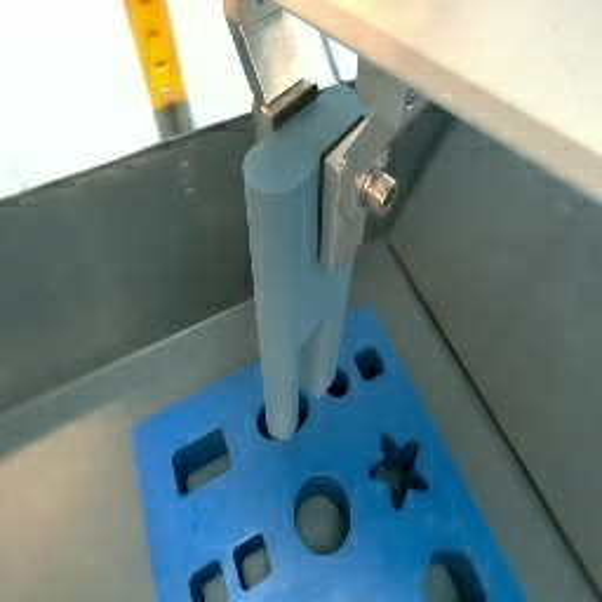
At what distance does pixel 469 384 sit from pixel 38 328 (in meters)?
0.415

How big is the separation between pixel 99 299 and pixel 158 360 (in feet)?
0.244

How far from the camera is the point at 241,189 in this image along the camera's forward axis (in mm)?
358

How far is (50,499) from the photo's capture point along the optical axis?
0.323 meters

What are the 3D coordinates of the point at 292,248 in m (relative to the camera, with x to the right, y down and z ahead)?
(-0.001, -0.014, 0.129)

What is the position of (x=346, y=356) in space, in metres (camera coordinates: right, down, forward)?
(0.047, 0.038, 0.331)

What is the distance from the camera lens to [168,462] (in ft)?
0.948

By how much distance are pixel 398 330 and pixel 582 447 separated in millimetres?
173

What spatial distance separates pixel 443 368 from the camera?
1.247 feet

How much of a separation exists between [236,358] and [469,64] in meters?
0.342

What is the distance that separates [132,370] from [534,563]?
1.280 feet

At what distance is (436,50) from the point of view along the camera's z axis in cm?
6.8

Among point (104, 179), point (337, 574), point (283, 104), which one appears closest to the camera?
point (283, 104)

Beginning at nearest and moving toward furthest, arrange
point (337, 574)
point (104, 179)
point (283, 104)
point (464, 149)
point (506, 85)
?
1. point (506, 85)
2. point (283, 104)
3. point (337, 574)
4. point (104, 179)
5. point (464, 149)

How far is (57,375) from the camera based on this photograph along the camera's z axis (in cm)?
36.3

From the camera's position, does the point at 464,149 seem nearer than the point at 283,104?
No

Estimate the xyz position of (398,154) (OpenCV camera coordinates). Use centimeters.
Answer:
(11.7, -12.4, 41.1)

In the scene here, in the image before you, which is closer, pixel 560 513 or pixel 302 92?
pixel 302 92

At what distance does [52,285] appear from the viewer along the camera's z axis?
31.9 centimetres

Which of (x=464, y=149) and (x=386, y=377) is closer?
(x=386, y=377)

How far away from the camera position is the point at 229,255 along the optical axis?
1.263 ft

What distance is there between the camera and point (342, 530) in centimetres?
30.6

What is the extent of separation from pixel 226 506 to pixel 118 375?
177 millimetres
